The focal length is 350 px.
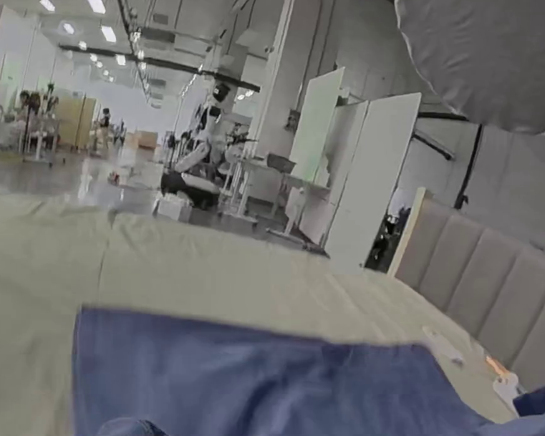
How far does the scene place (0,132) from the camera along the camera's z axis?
5001mm

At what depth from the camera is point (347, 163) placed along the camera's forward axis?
13.132 ft

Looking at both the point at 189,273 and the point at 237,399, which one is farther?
the point at 189,273

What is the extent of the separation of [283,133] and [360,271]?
5.33 m

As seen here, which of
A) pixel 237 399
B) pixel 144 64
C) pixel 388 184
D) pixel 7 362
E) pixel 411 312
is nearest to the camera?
pixel 7 362

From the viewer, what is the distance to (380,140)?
339.4cm

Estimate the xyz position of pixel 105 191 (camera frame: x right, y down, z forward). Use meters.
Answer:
(-1.905, -0.373, 3.850)

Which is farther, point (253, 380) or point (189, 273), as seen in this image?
point (189, 273)

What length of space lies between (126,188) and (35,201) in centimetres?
373.9

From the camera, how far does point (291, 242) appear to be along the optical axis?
4176mm

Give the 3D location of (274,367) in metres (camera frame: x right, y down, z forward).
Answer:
(0.008, 0.182, 0.416)

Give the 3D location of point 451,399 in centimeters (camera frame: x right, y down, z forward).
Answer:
(31.8, 26.3, 50.6)

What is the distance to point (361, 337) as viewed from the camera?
678 millimetres

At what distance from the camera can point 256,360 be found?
41.7 cm

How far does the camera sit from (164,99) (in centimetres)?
749.7

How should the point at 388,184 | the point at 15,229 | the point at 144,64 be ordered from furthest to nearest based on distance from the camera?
the point at 144,64 > the point at 388,184 > the point at 15,229

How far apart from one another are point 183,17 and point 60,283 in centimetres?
878.5

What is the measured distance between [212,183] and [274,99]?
269.9 centimetres

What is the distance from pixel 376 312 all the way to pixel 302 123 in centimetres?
428.1

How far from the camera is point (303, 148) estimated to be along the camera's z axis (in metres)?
4.57

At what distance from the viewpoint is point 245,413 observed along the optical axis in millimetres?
314

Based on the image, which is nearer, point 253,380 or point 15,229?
point 253,380

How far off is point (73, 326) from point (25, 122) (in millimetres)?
6505
